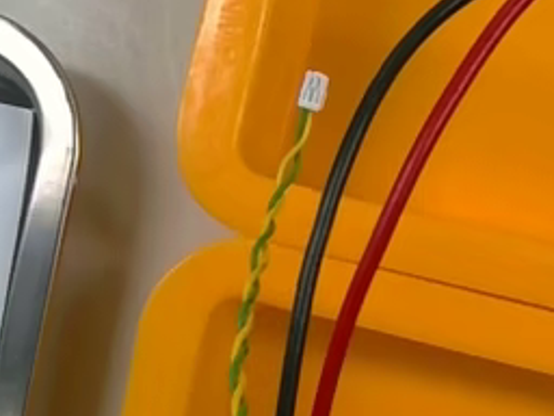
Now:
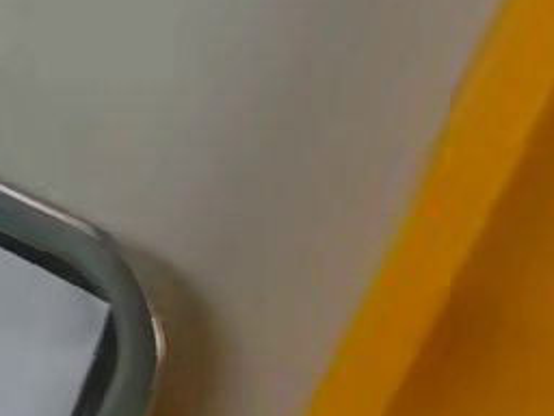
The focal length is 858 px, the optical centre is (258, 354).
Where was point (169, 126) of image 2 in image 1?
out of view
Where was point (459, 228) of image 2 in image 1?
out of view
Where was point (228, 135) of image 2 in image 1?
out of view
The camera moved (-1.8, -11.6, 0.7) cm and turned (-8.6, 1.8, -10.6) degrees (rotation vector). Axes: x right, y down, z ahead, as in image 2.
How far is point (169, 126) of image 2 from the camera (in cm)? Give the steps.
Match in image 1: out of view, so can't triangulate
Depth by eye ≈ 24.7 cm
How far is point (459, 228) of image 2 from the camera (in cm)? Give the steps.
Match in image 1: out of view, so can't triangulate
Depth by eye ≈ 17.8 cm
